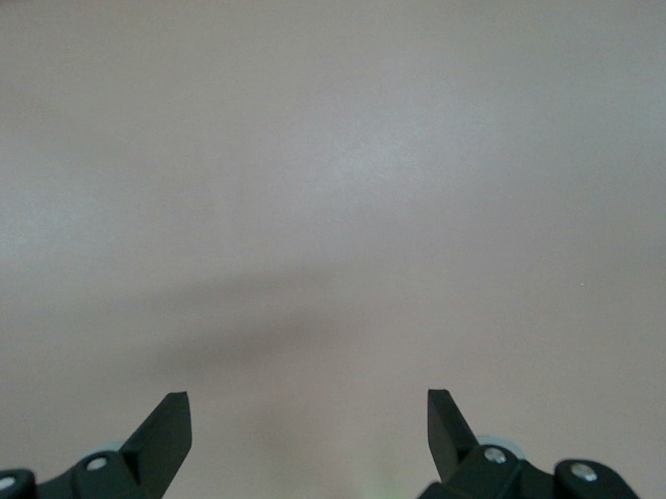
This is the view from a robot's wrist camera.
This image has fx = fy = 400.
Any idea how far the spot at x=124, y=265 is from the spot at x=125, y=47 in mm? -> 339
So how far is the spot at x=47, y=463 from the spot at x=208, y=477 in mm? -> 272
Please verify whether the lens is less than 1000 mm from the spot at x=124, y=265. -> yep
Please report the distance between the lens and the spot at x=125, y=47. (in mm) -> 612
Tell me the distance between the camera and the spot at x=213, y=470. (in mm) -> 683
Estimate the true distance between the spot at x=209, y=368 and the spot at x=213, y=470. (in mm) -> 182
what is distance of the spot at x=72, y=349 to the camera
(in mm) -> 658
